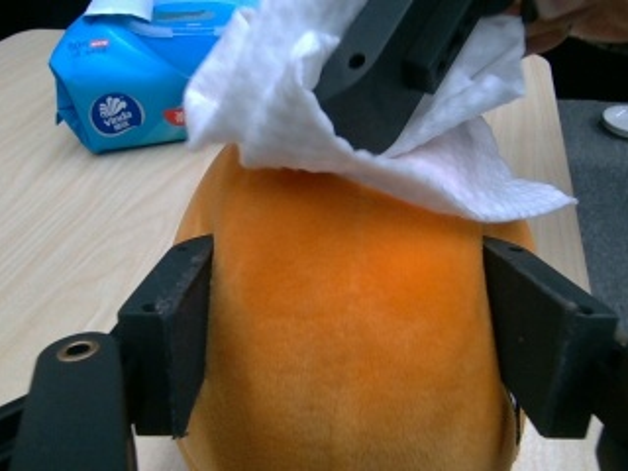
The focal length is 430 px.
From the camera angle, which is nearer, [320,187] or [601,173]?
[320,187]

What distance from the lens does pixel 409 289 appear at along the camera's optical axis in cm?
7.7

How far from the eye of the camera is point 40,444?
4.8cm

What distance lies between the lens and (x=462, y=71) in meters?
0.084

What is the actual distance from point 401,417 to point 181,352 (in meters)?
0.038

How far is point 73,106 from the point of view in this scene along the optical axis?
11.21 inches

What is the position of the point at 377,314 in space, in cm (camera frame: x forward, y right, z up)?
(7.5, 1.1, -1.4)

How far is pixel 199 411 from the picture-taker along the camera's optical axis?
81 millimetres

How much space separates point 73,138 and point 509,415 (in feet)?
1.153

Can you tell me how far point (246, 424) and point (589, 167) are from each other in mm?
1493

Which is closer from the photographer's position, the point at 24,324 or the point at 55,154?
the point at 24,324

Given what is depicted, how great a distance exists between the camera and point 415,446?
0.069 metres

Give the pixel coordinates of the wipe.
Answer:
(283, 108)

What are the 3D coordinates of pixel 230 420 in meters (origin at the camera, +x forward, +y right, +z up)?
(0.075, -0.015, -0.033)

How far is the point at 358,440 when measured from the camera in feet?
0.222

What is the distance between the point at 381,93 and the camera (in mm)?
77

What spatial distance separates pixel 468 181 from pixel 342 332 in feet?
0.154

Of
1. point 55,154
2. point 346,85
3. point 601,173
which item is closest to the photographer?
point 346,85
